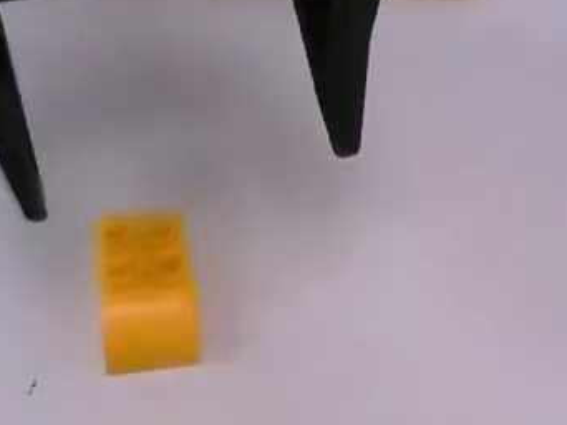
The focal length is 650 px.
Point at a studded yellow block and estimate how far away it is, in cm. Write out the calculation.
Position in the image: (148, 297)
Opposite edges: (138, 215), (154, 367)
Span in the image = √((154 - 138)² + (367 - 215)²) = 153 px
Physical span ≈ 5.4 cm
Depth = focal length · physical span / span in the image = 650 · 5.4 / 153 = 22.9 cm
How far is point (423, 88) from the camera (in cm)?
33.2
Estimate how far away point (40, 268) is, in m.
0.238
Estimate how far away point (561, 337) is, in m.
0.251
